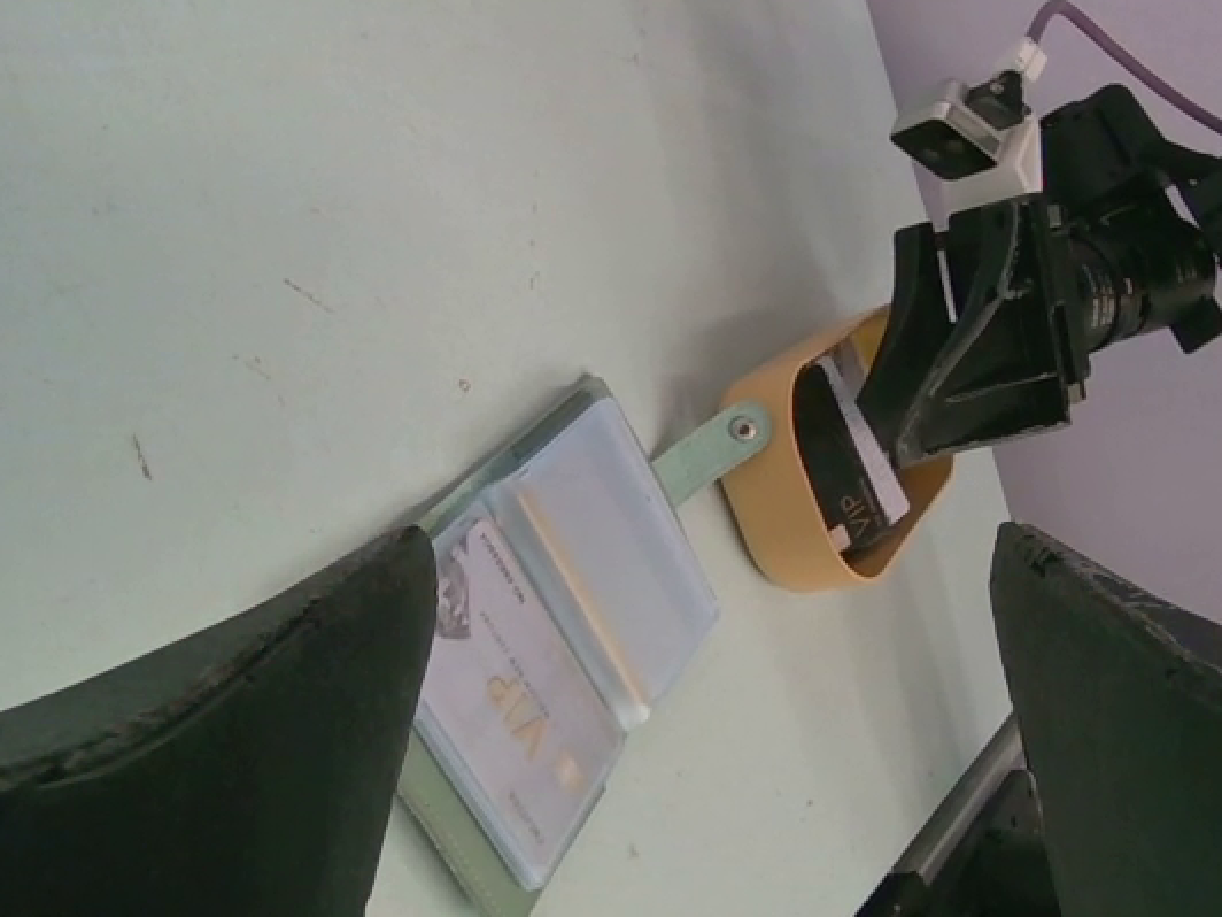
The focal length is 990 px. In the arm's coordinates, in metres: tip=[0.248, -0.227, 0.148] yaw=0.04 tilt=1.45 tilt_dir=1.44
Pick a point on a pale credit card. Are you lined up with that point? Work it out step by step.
Pale credit card: pixel (524, 722)
Where the gripper would land if lowered straight down: (196, 677)
Error right in the picture ≈ 0.090 m
Error up in the picture ≈ 0.002 m
Picture right, in the arm's axes = (cos(yaw), sin(yaw)) = (cos(0.04), sin(0.04)) = (0.999, 0.040)
Picture up, in the arm's axes = (-sin(yaw), cos(yaw)) = (-0.040, 0.999)
Move = error right × picture right + error up × picture up = 0.090 × (0.999, 0.040) + 0.002 × (-0.040, 0.999) = (0.090, 0.006) m
New position = tip + move = (0.248, -0.227) + (0.090, 0.006) = (0.338, -0.221) m
Distance to move = √(0.090² + 0.006²) = 0.090 m
Lined up (within 0.02 m)? 0.090 ≥ 0.02, so no
